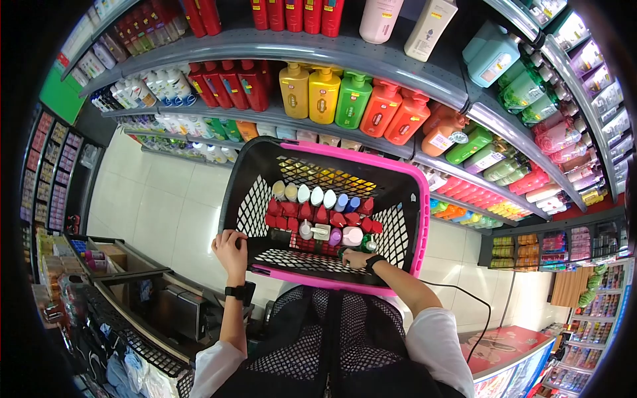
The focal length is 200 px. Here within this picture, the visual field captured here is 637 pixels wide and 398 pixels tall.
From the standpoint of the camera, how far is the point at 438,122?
0.579 m

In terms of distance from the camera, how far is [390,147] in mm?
723

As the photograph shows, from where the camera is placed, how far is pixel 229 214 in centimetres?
51.4

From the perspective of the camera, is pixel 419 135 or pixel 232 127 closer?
pixel 419 135

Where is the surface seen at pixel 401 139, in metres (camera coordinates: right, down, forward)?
(0.241, -0.225, 0.642)

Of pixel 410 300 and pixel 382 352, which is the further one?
pixel 410 300

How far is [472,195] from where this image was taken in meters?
0.899

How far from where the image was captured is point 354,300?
0.430 meters

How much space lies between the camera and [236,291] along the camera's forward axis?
412mm

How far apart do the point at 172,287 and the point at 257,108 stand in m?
1.285

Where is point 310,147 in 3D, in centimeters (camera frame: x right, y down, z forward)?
(-5.8, -16.2, 54.4)

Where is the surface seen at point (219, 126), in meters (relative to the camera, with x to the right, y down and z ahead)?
(-0.552, -0.393, 0.842)

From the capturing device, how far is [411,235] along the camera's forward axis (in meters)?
0.582

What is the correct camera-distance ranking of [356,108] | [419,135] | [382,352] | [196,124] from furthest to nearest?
[196,124], [419,135], [356,108], [382,352]

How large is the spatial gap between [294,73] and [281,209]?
470 mm

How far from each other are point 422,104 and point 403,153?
0.261 meters

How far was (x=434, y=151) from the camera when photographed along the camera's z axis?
653 mm

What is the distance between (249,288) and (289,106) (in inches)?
21.94

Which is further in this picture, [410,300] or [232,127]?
[232,127]

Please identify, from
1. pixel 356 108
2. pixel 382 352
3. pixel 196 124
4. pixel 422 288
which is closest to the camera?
pixel 382 352

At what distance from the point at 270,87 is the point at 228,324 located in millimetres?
736

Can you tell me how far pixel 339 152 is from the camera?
0.547 metres

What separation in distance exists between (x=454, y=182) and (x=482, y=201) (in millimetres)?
307
